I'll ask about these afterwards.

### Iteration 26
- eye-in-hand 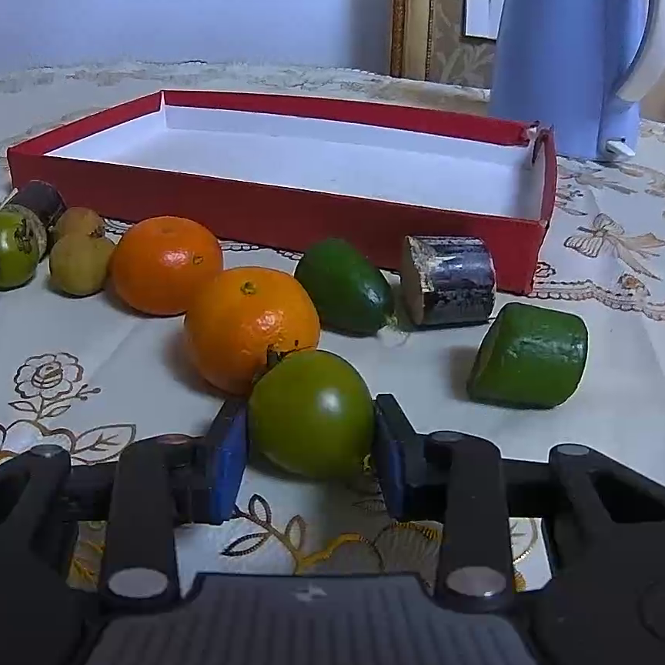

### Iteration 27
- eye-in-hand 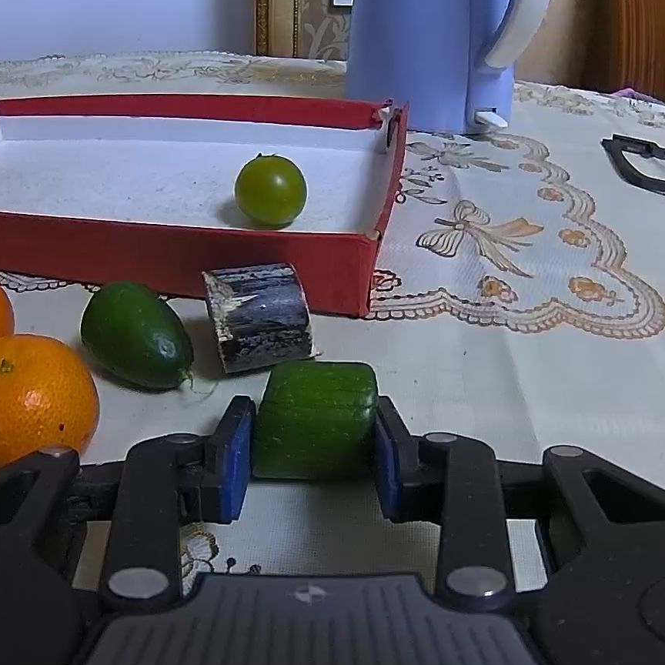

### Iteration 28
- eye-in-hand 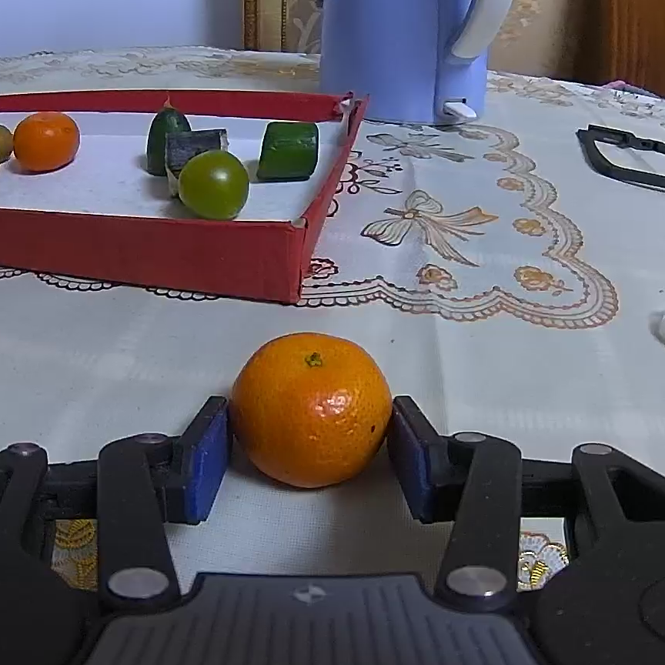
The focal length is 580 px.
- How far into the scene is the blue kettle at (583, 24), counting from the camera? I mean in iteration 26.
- 405 mm.
